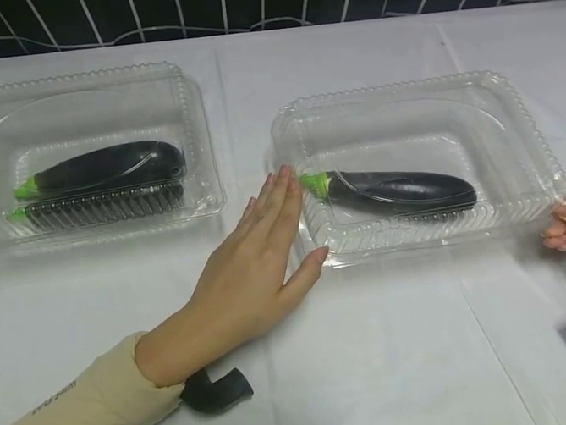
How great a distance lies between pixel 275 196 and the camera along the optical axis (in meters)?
0.36

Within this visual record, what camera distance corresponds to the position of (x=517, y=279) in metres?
0.41

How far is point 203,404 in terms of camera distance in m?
0.33

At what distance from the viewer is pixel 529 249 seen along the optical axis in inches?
16.62

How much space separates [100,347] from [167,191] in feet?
0.52

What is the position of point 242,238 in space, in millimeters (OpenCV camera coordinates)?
(-31, 22, 335)

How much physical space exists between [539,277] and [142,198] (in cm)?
37.0

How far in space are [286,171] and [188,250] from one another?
0.13 m

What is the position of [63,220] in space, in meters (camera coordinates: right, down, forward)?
(-0.198, 0.008, 0.388)

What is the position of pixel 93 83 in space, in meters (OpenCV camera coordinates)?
(-0.170, -0.128, 0.386)

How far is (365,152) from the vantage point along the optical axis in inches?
18.23

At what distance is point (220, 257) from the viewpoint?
0.34 metres

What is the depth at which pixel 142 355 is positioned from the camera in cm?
30.6

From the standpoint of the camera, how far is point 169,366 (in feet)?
0.99

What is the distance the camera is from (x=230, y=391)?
13.27 inches
